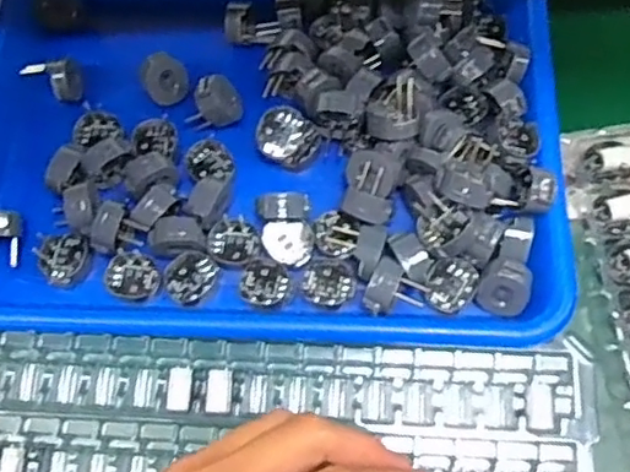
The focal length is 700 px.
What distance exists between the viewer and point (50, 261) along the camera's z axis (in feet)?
1.217

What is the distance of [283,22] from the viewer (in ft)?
1.349

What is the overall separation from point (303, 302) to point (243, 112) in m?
0.120

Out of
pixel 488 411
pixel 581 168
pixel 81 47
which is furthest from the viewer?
pixel 81 47

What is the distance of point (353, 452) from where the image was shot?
26.1 centimetres

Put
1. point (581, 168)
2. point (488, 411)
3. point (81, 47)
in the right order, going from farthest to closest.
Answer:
1. point (81, 47)
2. point (581, 168)
3. point (488, 411)

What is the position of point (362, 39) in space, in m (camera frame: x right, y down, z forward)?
(0.027, -0.112, 0.400)

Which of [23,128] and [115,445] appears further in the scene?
[23,128]

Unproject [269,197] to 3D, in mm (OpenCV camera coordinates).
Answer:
(-24, -20, 369)

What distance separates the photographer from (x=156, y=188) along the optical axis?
371mm

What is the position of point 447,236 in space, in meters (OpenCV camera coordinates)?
(0.065, 0.000, 0.343)

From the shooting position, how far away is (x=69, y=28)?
1.411 ft

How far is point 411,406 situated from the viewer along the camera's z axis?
346 mm

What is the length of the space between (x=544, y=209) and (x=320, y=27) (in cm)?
17.3

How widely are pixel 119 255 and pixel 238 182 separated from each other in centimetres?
7.5

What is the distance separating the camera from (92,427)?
351 mm

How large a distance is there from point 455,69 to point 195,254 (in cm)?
17.7

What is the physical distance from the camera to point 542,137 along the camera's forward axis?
37.1 cm

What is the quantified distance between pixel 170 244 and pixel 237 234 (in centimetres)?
3.5

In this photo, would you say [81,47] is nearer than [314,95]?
No

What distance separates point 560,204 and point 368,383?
0.133m

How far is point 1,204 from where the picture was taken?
39.0cm
